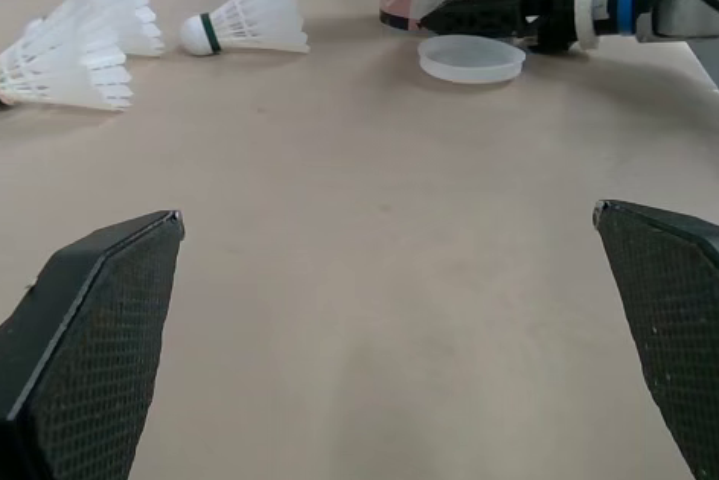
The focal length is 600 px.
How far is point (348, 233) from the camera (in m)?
0.225
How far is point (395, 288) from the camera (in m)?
0.198
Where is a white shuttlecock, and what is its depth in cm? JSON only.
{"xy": [261, 17], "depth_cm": 40.1}
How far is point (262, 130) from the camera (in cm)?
30.6
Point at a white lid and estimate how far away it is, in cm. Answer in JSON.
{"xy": [457, 58], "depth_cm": 39.0}
